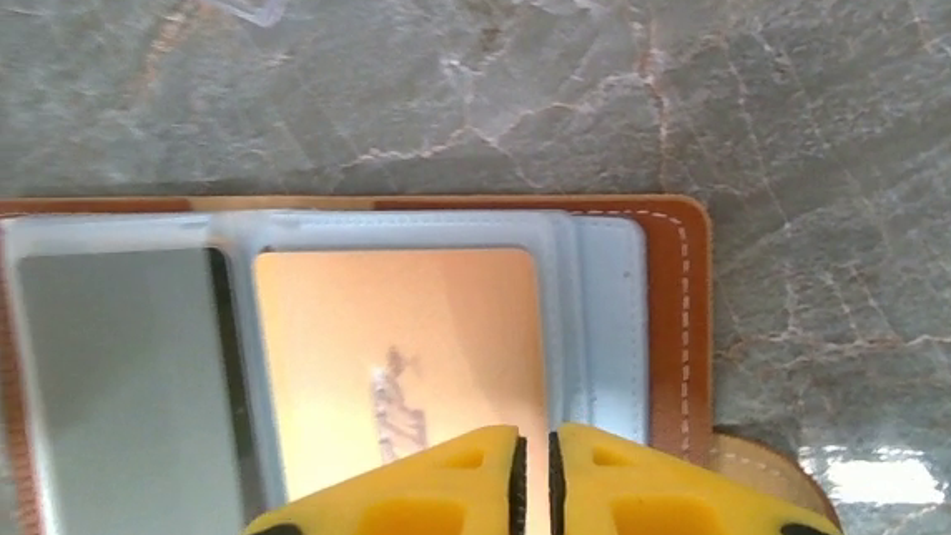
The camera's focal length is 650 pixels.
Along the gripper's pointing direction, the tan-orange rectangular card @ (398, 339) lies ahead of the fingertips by 2 cm.
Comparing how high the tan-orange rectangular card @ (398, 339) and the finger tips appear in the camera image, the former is higher.
